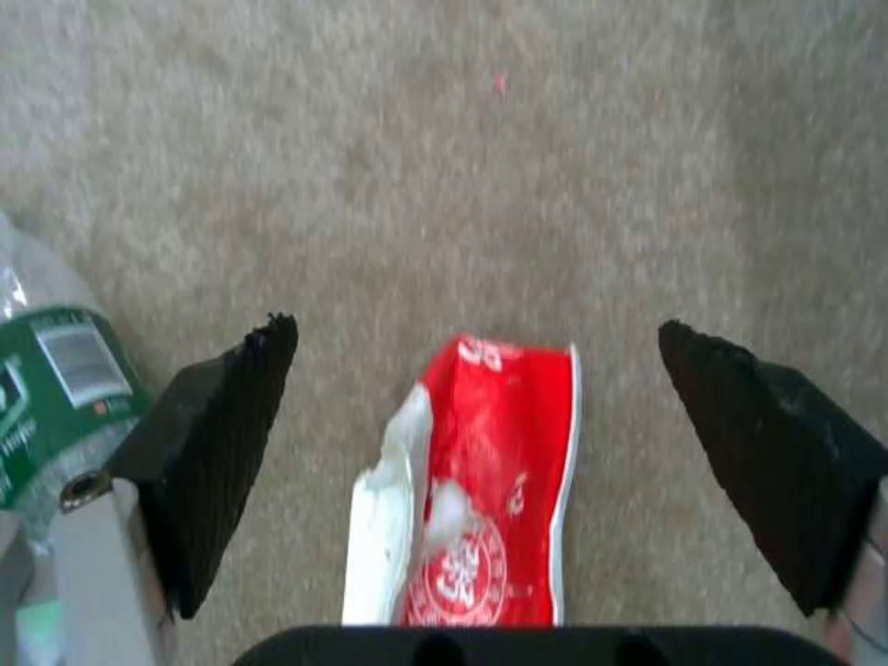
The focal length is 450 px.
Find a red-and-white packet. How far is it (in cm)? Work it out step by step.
Position in the image: (486, 431)
Edges: (360, 476), (568, 493)
Size in pixels = √((568 - 360)² + (493 - 476)²) = 209 px
Actual size ≈ 9.2 cm
Distance from the camera = focal length × actual size / size in pixels = 450 × 9.2 / 209 = 19.8 cm
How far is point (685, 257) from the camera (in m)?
0.235
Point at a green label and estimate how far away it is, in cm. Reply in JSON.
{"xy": [69, 380], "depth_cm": 17.2}
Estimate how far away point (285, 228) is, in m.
0.246
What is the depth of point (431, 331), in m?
0.231
